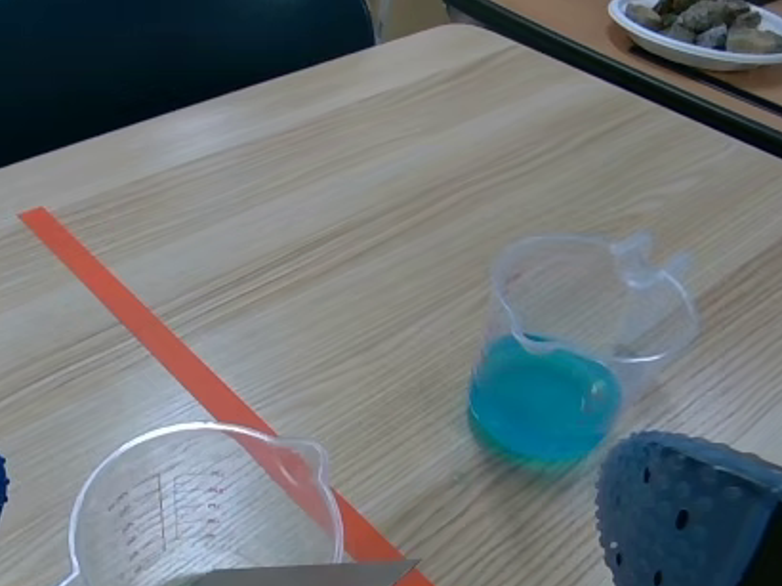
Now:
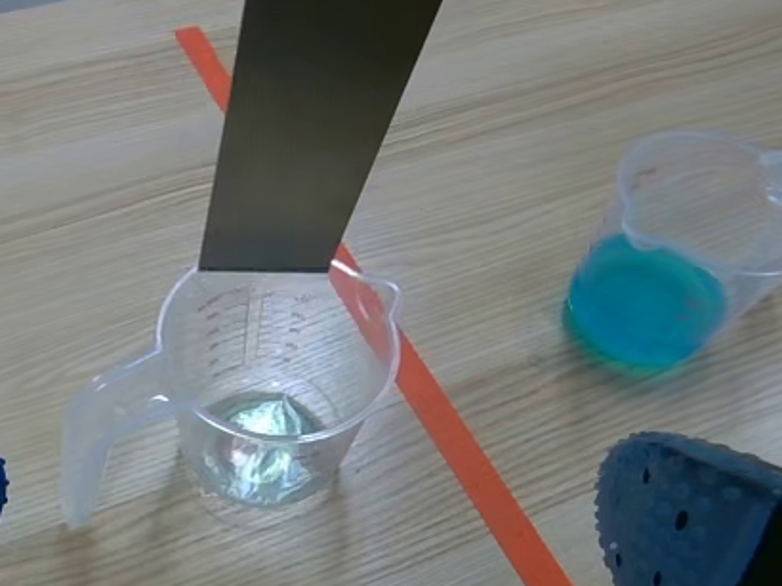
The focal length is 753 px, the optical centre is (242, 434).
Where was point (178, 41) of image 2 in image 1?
[25, 223]
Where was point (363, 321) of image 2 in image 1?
[290, 487]
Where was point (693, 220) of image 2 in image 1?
[565, 313]
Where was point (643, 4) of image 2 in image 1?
[451, 126]
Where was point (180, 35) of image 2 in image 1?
[26, 217]
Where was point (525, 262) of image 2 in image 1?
[419, 380]
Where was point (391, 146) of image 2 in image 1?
[260, 290]
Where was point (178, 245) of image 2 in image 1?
[65, 431]
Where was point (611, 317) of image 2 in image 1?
[520, 421]
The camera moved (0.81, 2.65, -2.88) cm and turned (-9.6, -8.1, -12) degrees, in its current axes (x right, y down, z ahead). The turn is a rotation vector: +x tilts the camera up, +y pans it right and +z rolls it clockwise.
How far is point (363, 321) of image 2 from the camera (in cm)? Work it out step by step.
Match in image 1: (290, 487)
Lens distortion: small
Corrected for the turn = (290, 487) rotated by (9.6, 8.1, 12) degrees = (399, 381)
Shift in y = 381 - 321 = 60 px
Pixels from centre = 381 - 434 = -53 px
Depth = (focal length · move down - pixels from centre · move ahead) / shift = (753 · 2.65 - (-53) · (-2.88)) / 60 = (1995.45 - 152.64) / 60 = 1842.81 / 60 = 30.7 cm
